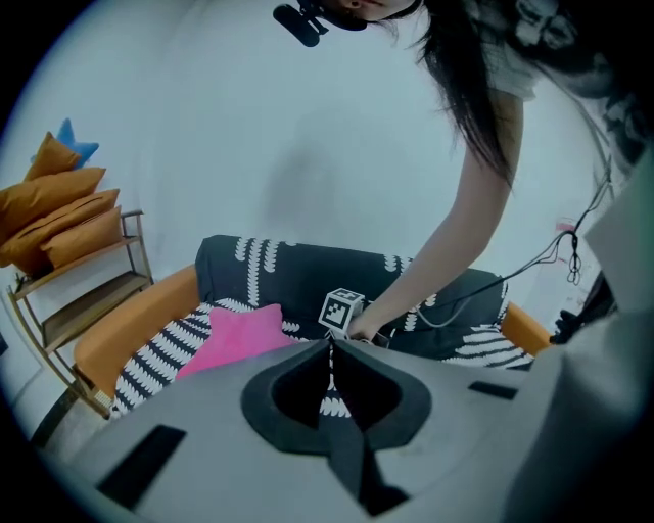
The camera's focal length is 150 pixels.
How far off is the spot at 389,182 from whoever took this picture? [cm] approx. 51.8cm
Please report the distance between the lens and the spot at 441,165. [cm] approx. 47.3cm
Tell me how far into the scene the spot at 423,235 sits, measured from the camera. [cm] approx. 58.0cm
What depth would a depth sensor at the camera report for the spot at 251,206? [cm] approx. 57.5cm
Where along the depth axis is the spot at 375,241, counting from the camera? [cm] approx. 60.1cm
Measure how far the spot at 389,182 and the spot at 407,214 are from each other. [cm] approx. 14.1cm
